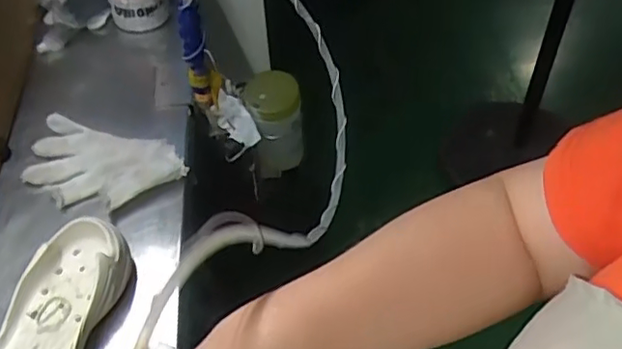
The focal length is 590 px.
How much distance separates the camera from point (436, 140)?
176.8cm

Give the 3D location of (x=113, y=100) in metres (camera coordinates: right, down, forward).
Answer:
(-0.291, -0.109, 0.872)

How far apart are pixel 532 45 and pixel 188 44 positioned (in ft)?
5.991

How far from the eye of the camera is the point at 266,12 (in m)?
1.096

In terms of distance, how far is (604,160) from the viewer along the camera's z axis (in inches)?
10.91

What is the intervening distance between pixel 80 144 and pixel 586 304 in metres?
0.593

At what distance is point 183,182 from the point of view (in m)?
0.657

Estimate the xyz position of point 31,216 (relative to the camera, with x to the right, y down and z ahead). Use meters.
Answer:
(-0.304, 0.046, 0.643)

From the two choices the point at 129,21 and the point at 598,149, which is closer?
the point at 598,149

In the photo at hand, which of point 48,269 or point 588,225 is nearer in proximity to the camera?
point 588,225

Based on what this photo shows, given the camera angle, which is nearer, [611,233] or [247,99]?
[611,233]

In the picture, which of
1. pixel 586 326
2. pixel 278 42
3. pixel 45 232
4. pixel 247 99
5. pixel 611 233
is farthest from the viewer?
pixel 278 42

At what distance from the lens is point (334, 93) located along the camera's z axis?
21.66 inches

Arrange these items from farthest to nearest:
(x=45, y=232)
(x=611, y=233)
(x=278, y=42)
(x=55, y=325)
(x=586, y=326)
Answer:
(x=278, y=42) → (x=45, y=232) → (x=55, y=325) → (x=611, y=233) → (x=586, y=326)

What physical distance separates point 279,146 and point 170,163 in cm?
24.0

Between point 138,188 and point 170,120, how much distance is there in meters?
0.223

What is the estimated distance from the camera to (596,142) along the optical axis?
0.287 m

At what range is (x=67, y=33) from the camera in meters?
0.843

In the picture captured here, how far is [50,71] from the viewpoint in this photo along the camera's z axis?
2.696 feet

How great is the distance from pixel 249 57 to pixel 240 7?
0.125 metres

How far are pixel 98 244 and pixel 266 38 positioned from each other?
0.679m

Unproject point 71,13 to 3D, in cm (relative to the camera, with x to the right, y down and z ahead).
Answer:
(-33.6, -22.6, 83.3)

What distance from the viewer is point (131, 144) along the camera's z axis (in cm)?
67.8
